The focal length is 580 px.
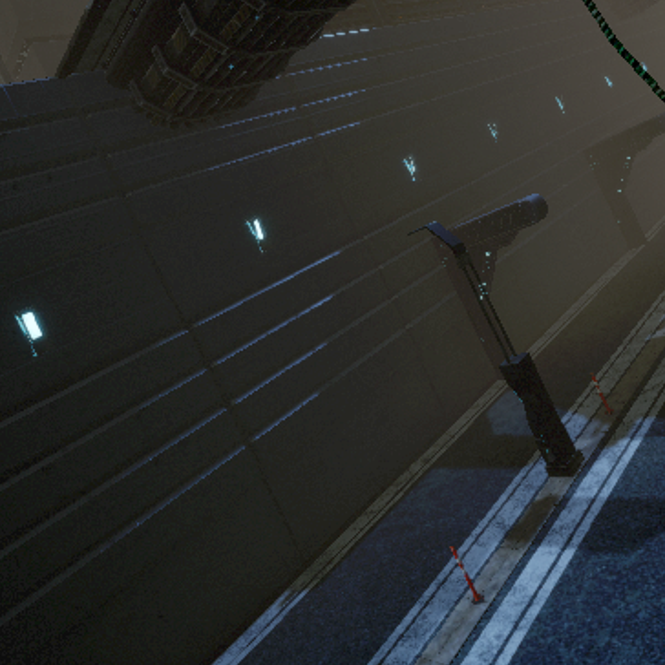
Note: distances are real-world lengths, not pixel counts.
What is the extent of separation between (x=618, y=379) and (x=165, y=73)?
1277 cm

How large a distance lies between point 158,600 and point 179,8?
1098cm

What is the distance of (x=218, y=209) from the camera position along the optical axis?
1381 centimetres

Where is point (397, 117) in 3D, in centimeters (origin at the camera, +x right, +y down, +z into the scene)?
(206, -694, 1818)

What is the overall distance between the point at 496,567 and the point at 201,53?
10.7 m

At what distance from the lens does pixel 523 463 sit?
13274 mm

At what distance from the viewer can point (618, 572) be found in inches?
357

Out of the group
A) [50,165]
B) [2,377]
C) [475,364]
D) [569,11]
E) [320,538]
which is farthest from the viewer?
[569,11]

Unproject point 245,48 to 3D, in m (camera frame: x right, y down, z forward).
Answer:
(-1.64, -5.36, 10.46)

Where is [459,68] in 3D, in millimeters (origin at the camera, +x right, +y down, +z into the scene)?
(4694, -9850, 20888)

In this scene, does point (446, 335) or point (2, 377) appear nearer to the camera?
point (2, 377)

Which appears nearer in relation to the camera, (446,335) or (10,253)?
(10,253)

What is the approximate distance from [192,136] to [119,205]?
2693 mm

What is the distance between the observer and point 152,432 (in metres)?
11.8

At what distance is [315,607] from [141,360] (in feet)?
19.3

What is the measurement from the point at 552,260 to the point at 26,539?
63.7 ft

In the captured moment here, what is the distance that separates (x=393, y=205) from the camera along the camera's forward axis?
17.6 meters

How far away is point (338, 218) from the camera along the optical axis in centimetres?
1615

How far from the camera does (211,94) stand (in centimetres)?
1225

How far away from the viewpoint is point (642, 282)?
21.1m

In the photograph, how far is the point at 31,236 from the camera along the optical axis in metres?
10.9

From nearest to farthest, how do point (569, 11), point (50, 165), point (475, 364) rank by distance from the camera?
point (50, 165), point (475, 364), point (569, 11)

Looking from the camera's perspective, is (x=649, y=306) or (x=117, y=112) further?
(x=649, y=306)
